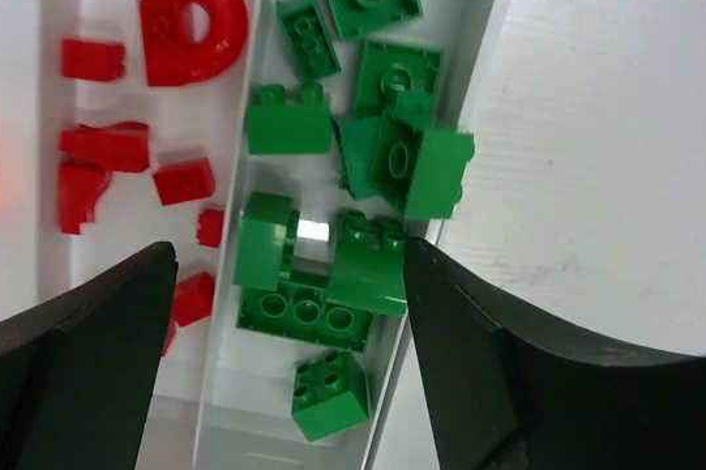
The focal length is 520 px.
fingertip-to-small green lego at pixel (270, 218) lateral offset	0.4 inches left
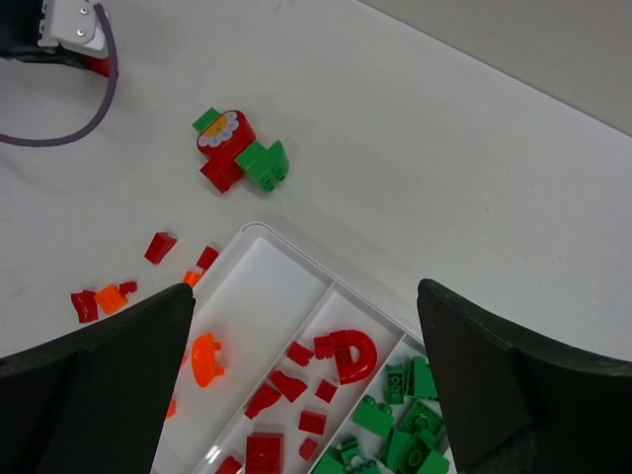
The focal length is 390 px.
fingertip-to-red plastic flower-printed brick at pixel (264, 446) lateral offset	1.7 inches left
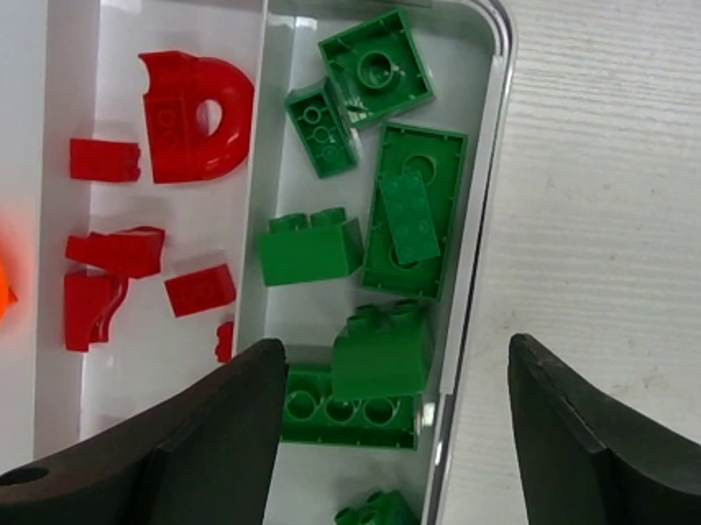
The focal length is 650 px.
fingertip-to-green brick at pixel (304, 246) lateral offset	1.4 inches left
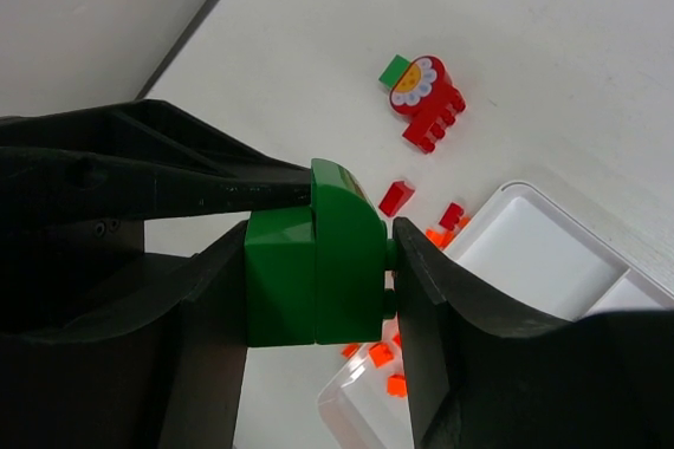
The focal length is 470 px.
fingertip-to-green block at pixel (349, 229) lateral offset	0.3 inches right
